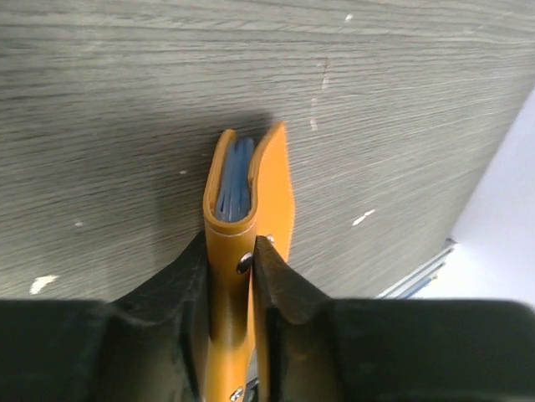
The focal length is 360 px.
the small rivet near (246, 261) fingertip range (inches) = 1.2
